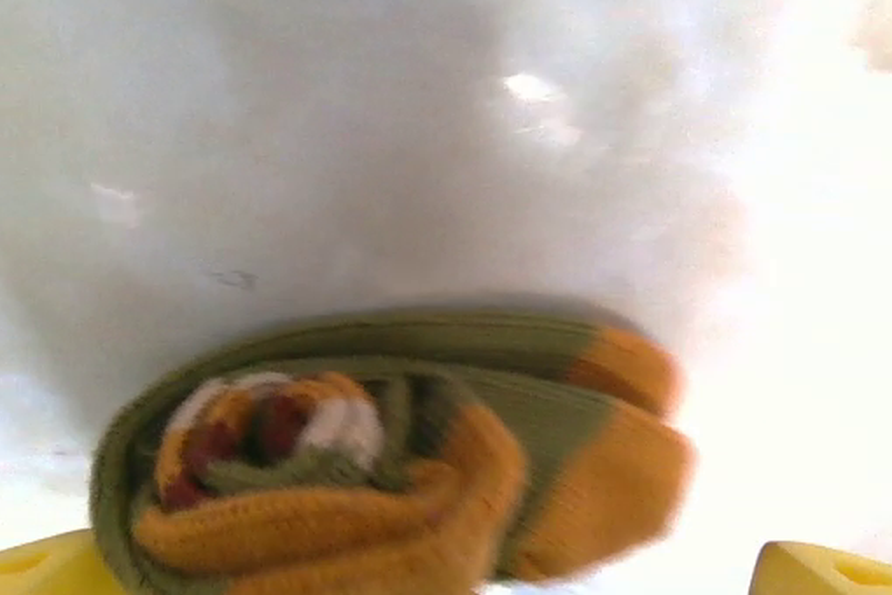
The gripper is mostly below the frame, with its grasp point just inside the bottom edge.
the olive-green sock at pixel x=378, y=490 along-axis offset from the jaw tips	0.006 metres
